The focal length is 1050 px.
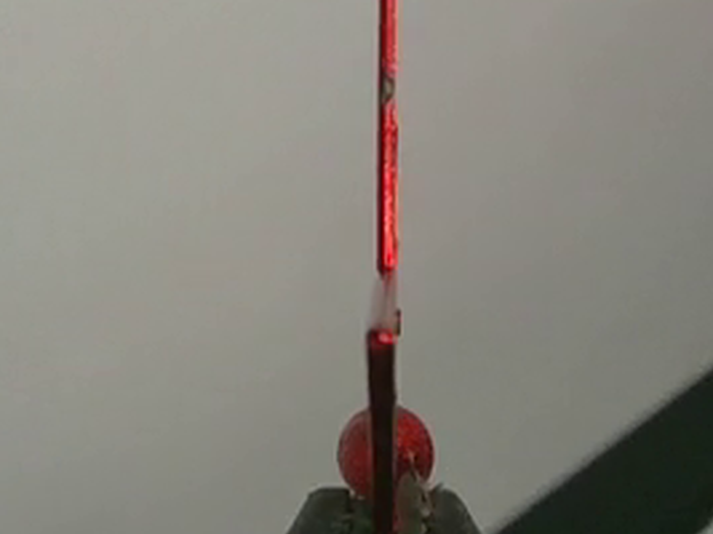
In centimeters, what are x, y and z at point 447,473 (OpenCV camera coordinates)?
(7.6, 16.9, 88.1)

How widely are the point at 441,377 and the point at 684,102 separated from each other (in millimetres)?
334

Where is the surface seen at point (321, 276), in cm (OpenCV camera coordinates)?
(-2.5, 0.6, 76.6)

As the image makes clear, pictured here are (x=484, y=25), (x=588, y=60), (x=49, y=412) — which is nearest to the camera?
(x=49, y=412)

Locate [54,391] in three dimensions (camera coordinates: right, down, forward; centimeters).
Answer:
(-19.2, 7.8, 68.0)

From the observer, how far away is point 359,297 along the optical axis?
788 mm

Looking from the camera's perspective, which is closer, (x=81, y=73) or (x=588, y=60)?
(x=81, y=73)

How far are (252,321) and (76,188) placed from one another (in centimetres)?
16.2

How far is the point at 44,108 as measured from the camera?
0.629 meters

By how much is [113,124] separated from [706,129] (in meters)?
0.559

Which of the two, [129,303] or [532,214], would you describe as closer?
[129,303]

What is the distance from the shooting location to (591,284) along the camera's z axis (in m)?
0.918

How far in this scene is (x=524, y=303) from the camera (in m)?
0.879

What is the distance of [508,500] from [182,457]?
0.321m

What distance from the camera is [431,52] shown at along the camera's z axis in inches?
30.16

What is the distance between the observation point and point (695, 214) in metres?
0.971

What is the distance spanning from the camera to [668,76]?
90.6 centimetres

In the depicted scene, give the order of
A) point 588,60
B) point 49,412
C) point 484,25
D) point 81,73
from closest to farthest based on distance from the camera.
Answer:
point 81,73
point 49,412
point 484,25
point 588,60

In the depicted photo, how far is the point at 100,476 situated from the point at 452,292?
0.300 meters

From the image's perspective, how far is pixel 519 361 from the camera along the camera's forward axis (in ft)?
2.934

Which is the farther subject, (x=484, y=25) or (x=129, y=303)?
(x=484, y=25)

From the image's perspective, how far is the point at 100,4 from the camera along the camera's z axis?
629 mm

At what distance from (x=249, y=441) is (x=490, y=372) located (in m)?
0.220
